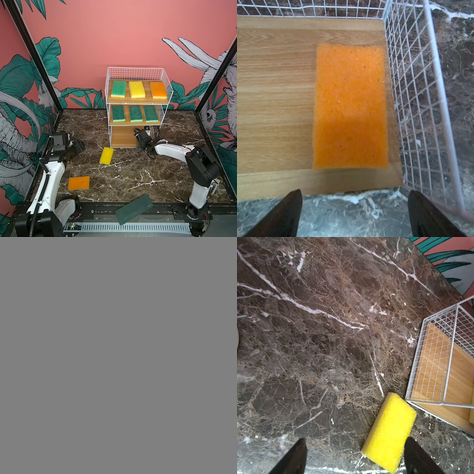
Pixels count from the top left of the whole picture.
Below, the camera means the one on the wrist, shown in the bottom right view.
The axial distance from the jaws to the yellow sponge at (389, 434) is 4.6 in.
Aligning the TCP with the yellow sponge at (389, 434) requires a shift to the right.
